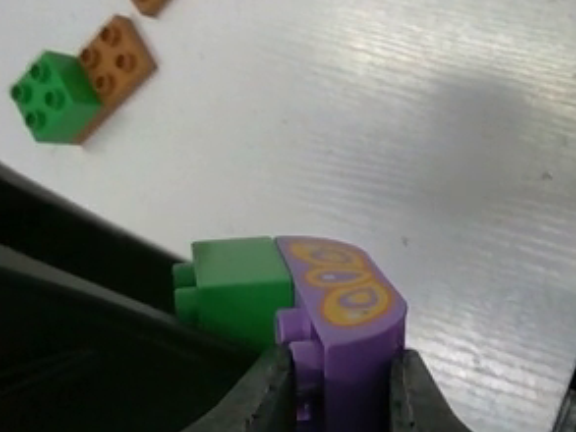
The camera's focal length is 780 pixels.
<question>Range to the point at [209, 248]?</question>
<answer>Roughly 17.5 centimeters from the viewpoint.</answer>
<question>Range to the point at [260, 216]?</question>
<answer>Roughly 35.2 centimeters from the viewpoint.</answer>
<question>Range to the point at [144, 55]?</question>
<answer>Roughly 37.6 centimeters from the viewpoint.</answer>
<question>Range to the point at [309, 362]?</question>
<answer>Roughly 13.4 centimeters from the viewpoint.</answer>
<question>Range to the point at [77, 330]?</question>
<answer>Roughly 14.0 centimeters from the viewpoint.</answer>
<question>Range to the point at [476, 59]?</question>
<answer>Roughly 29.7 centimeters from the viewpoint.</answer>
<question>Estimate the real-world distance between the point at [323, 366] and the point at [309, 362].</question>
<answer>Around 0.4 centimeters.</answer>
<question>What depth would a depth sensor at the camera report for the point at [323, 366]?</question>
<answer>It's 13.1 centimeters away.</answer>
